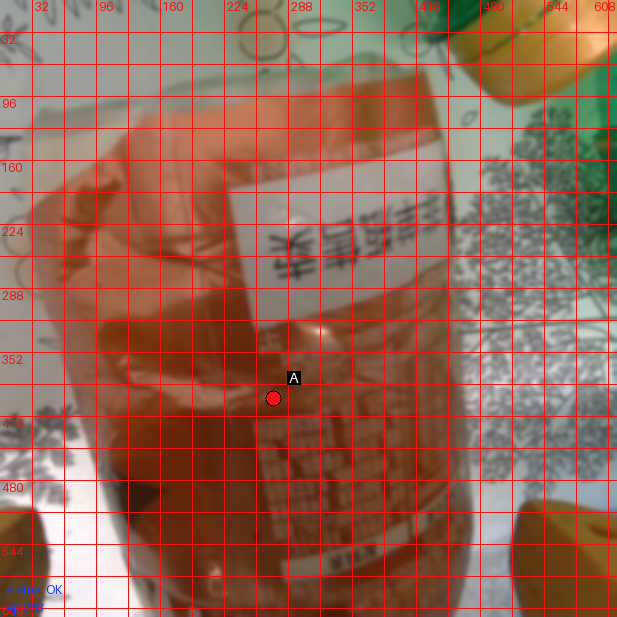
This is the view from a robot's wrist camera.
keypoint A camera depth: 6.5cm
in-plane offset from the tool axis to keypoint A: left by 0.1cm, up by 3.5cm
